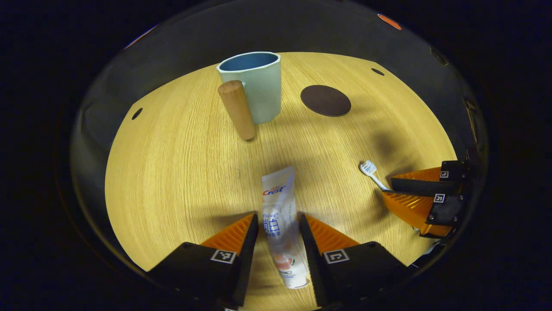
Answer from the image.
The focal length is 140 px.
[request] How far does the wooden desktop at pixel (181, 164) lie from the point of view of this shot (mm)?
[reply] 196 mm
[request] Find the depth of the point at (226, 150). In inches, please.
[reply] 7.9 in
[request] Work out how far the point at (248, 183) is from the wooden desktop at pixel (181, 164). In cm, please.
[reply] 12.9 cm
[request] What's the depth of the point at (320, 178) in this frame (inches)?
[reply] 6.9 in
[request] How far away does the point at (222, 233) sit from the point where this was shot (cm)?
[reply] 10.3 cm
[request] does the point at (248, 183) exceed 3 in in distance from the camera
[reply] yes
